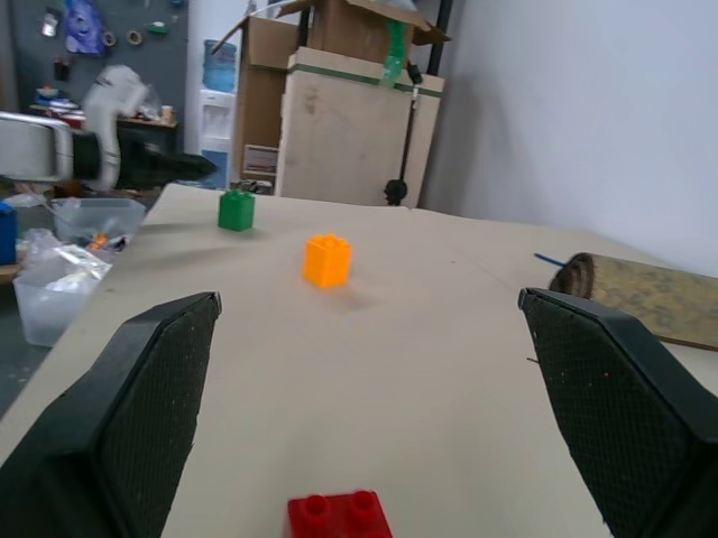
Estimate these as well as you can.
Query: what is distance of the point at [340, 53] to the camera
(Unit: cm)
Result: ~114.0cm
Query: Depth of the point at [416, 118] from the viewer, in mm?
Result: ~1230mm
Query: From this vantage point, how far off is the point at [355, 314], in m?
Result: ~0.361m
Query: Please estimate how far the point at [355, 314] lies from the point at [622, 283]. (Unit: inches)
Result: ~10.0in
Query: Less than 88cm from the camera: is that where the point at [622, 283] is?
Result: yes
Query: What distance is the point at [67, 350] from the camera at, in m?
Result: ~0.257m
